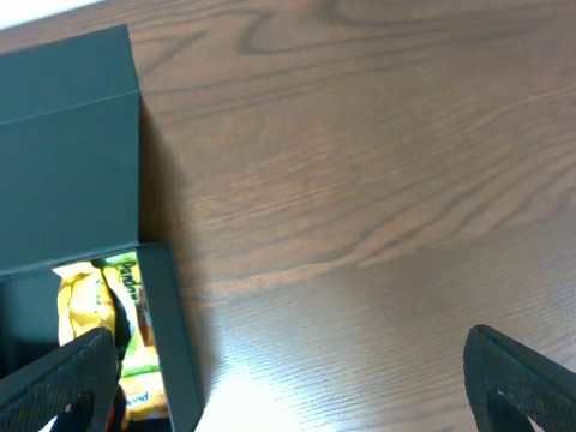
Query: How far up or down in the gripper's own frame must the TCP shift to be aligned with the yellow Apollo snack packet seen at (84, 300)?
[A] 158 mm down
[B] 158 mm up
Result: [A] 158 mm down
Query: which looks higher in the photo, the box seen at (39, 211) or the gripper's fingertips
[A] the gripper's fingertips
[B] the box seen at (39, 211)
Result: [B] the box seen at (39, 211)
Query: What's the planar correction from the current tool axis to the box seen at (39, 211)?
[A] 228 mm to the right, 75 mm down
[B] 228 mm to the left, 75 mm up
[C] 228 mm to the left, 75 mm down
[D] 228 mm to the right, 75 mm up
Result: [C] 228 mm to the left, 75 mm down
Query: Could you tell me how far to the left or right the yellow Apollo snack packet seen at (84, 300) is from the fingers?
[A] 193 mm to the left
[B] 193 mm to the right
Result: [A] 193 mm to the left
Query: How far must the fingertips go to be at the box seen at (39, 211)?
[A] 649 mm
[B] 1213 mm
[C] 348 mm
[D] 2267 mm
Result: [C] 348 mm
